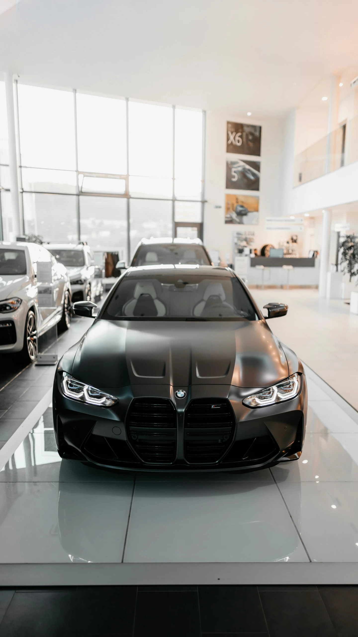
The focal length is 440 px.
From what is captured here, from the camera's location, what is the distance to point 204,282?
12.1 ft

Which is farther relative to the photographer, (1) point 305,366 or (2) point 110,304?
(1) point 305,366

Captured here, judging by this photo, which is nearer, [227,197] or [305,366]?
[305,366]

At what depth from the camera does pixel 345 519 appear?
2.30m

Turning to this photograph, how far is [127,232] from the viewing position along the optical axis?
17.9 m

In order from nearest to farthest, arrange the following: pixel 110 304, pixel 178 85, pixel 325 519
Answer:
pixel 325 519
pixel 110 304
pixel 178 85

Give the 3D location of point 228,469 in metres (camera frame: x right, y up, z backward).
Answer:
(0.26, -0.80, -2.34)

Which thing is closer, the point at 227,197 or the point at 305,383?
the point at 305,383

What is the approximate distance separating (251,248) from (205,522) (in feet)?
58.4

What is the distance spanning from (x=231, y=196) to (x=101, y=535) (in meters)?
18.2

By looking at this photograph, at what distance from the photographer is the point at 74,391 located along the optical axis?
2453 millimetres

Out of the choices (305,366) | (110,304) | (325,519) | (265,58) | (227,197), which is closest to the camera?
(325,519)

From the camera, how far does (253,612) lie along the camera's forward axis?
68.2 inches

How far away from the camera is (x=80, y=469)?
2748 millimetres

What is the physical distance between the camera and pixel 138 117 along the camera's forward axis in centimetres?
1730

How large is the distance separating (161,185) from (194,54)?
6.63 m

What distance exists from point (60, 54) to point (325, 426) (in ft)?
42.0

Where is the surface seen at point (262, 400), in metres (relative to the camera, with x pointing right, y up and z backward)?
(0.45, -0.44, -2.37)

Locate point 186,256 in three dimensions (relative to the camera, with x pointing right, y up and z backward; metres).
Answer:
(0.13, 1.04, -7.45)

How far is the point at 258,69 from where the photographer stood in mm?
13016

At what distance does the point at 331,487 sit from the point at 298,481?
19 centimetres

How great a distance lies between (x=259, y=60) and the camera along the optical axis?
40.3 feet

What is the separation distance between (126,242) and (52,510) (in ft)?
53.2
